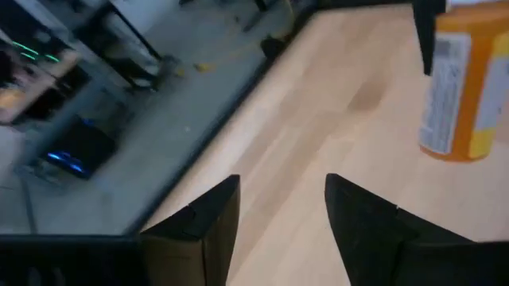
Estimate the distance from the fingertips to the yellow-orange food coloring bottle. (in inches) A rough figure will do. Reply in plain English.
Something like 4 inches.
